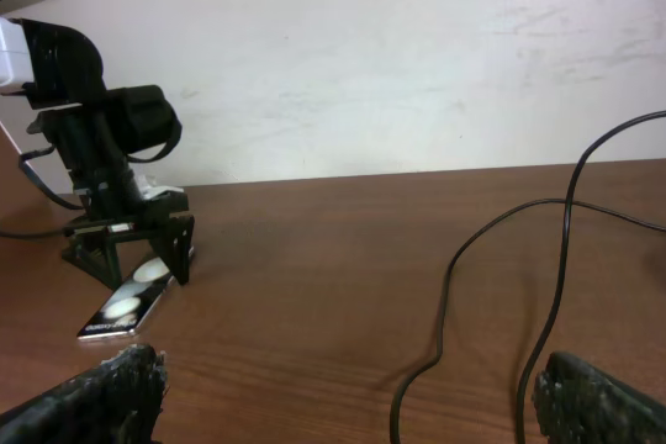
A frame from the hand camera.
Is the phone seen at (117, 320) on the gripper's right or left side? Tell me briefly.

My answer: left.

what depth is the phone seen at (117, 320) at
Tell me briefly.

The phone seen at (117, 320) sits about 43.6 cm away.

